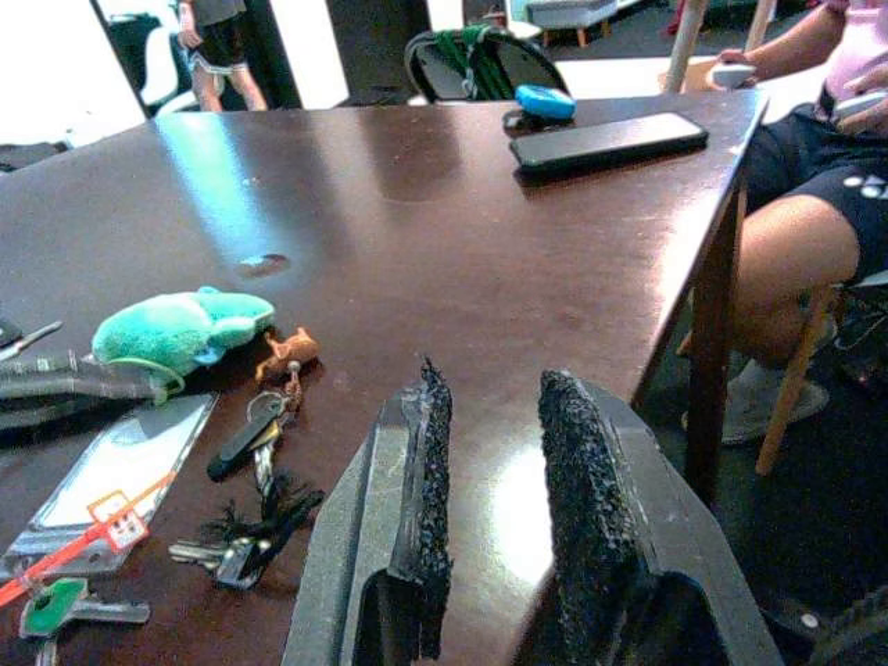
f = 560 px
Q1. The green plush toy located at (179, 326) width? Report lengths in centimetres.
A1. It measures about 4.7 centimetres.

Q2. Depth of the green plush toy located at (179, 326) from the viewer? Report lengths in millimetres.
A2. 304 millimetres from the camera.

